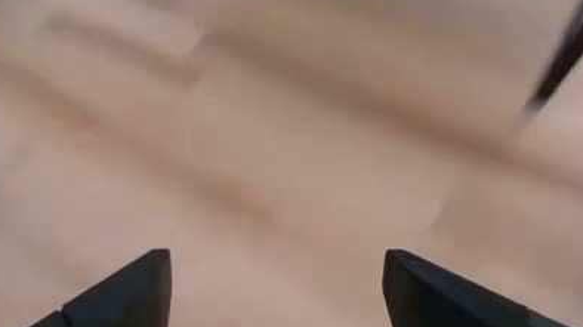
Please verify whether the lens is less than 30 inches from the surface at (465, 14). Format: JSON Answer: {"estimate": true}
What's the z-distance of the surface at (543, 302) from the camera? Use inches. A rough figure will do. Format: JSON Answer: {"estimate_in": 14}
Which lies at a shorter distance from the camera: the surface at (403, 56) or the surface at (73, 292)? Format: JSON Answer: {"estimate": "surface at (73, 292)"}
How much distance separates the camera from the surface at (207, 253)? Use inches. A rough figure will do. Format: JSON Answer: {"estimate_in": 15}
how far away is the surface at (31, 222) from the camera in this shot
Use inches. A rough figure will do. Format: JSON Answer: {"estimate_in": 16}
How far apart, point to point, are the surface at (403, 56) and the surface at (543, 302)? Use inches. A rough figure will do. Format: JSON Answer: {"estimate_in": 9}
